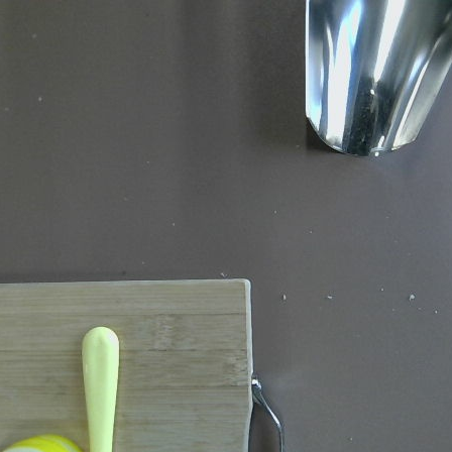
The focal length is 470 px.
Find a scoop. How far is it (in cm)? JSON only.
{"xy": [388, 72], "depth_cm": 27.8}
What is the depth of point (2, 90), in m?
0.32
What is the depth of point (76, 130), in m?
0.31
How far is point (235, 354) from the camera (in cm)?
29.3
